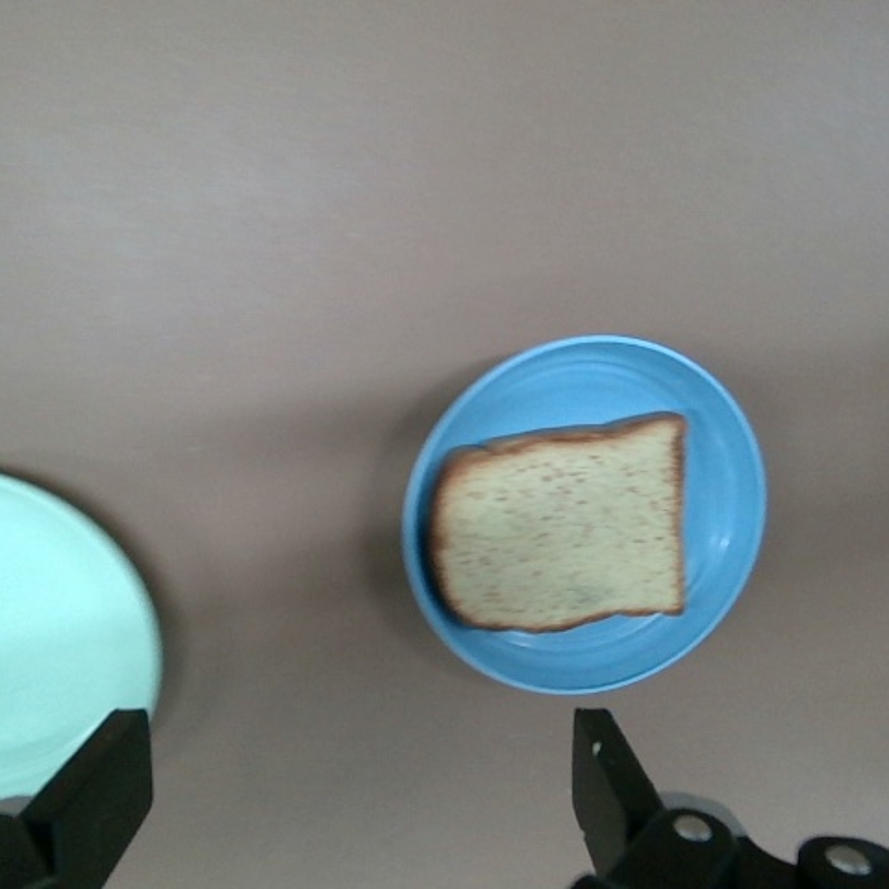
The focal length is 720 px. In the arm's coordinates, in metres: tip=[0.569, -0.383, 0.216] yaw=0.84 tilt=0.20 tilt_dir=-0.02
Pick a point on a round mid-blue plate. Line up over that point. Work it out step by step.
Round mid-blue plate: at (582, 380)
Going straight down, the gripper lands at: (333, 469)
Gap right in the image: about 0.134 m
Gap up in the image: about 0.044 m
Image right, in the arm's axes = (cos(yaw), sin(yaw)) = (cos(0.84), sin(0.84)) = (0.667, 0.745)
Image up, in the arm's axes = (-sin(yaw), cos(yaw)) = (-0.745, 0.667)
Move = gap right * image right + gap up * image up = 0.134 * (0.667, 0.745) + 0.044 * (-0.745, 0.667) = (0.057, 0.129) m
Target = tip + move = (0.569, -0.383) + (0.057, 0.129) = (0.626, -0.254) m
Distance to move = sqrt(0.057^2 + 0.129^2) = 0.141 m
Lined up already (within 0.02 m)? 0.141 >= 0.02, so no
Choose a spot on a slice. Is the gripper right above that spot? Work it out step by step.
Slice: at (558, 523)
Going straight down, the gripper lands at: (333, 469)
Gap right in the image: about 0.117 m
Gap up in the image: about -0.030 m
Image right, in the arm's axes = (cos(yaw), sin(yaw)) = (cos(0.84), sin(0.84)) = (0.667, 0.745)
Image up, in the arm's axes = (-sin(yaw), cos(yaw)) = (-0.745, 0.667)
Move = gap right * image right + gap up * image up = 0.117 * (0.667, 0.745) + (-0.030) * (-0.745, 0.667) = (0.100, 0.067) m
Target = tip + move = (0.569, -0.383) + (0.100, 0.067) = (0.669, -0.316) m
Distance to move = sqrt(0.100^2 + 0.067^2) = 0.120 m
Lined up (within 0.02 m)? 0.120 >= 0.02, so no
